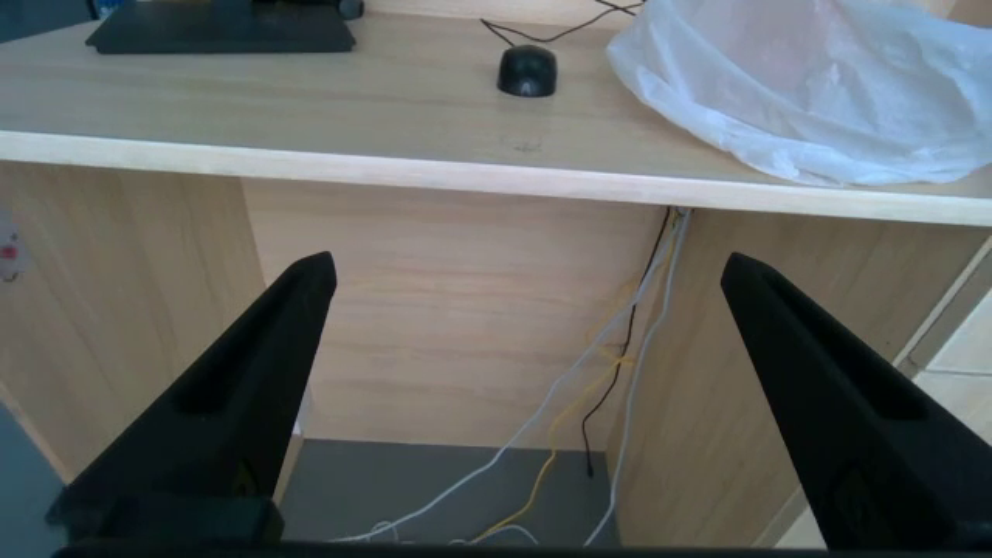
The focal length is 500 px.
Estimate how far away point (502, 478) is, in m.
1.088
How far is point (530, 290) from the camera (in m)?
0.897
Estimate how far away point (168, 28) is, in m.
0.446
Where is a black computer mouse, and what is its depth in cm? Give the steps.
Pixel: (529, 67)
Opposite edges: (499, 71), (555, 71)
Span in pixels = 555 − 499 = 56 px
Physical span ≈ 4.5 cm
Depth = focal length × physical span ÷ span in pixels = 500 × 4.5 ÷ 56 = 40.2 cm
